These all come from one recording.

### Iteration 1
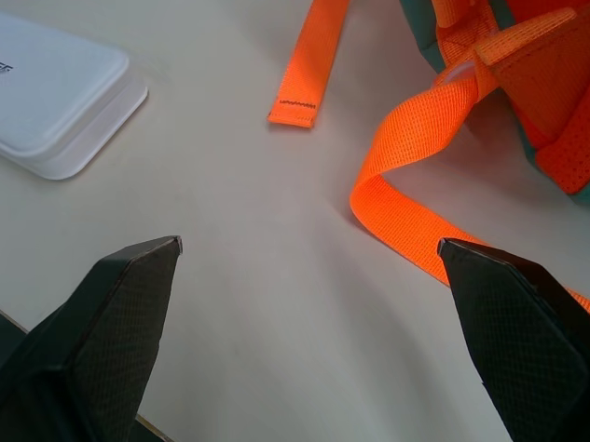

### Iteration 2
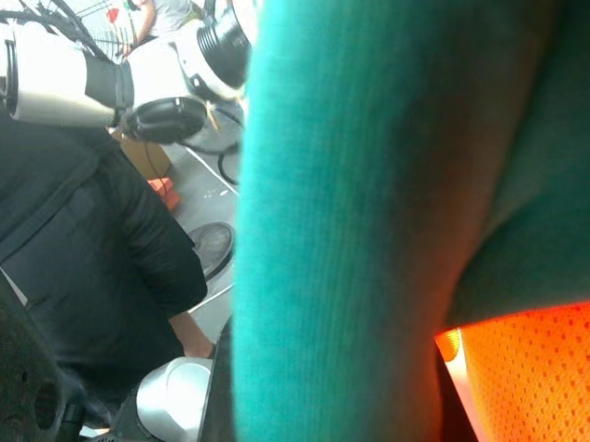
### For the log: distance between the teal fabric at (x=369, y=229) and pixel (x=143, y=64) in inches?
12.0

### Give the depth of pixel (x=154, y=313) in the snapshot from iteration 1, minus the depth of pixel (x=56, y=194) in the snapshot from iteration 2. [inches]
-19.3

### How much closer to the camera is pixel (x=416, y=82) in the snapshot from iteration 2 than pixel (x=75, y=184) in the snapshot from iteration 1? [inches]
5.4

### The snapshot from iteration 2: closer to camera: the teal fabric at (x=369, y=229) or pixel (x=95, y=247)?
teal fabric at (x=369, y=229)

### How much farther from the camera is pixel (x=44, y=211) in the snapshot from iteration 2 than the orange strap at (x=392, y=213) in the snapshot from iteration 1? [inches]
15.9

